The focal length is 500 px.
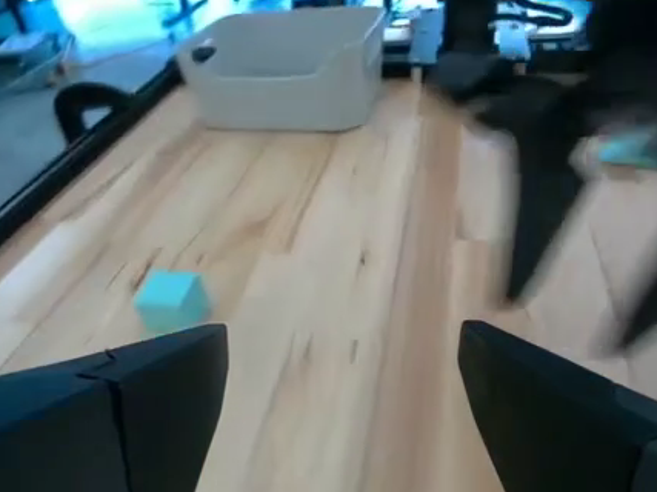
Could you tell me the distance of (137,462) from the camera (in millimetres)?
61

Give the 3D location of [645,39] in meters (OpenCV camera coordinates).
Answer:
(0.106, -0.070, 0.176)

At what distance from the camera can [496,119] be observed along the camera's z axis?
0.22 m

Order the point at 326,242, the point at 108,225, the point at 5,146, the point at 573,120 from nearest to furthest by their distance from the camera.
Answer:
the point at 573,120, the point at 326,242, the point at 108,225, the point at 5,146

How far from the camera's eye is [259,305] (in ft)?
1.04

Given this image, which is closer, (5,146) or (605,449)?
(605,449)

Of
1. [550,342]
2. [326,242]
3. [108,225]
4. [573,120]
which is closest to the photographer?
[573,120]

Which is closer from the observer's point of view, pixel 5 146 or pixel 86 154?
pixel 86 154

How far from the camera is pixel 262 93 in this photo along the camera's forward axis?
1.575 feet

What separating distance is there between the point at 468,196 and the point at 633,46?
21.4 centimetres

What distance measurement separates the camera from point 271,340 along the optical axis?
294 mm

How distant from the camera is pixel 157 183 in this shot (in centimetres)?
45.3

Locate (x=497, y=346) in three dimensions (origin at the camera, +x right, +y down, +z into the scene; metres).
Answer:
(0.030, 0.018, 0.091)

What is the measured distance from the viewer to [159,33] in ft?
11.92

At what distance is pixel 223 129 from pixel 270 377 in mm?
329

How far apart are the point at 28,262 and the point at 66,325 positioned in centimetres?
9.5

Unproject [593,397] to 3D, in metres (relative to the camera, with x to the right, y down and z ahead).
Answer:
(0.037, 0.021, 0.071)

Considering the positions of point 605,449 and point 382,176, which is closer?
point 605,449

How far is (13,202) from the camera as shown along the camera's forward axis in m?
0.42

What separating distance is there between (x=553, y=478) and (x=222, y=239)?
32.6 cm

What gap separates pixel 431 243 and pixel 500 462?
0.27 metres

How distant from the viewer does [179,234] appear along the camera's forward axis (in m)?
0.39

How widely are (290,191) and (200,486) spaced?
0.820ft
